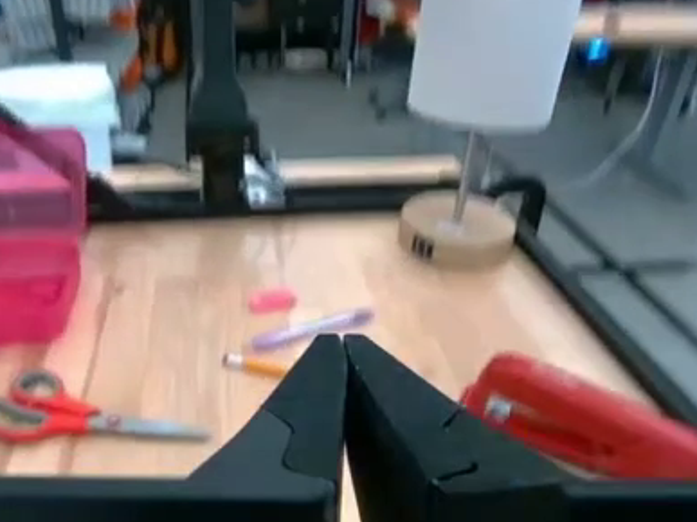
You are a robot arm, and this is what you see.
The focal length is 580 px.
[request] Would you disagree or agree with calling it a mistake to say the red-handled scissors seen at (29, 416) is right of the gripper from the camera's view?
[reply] agree
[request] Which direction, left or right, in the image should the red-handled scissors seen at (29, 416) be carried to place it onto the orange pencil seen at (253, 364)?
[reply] right
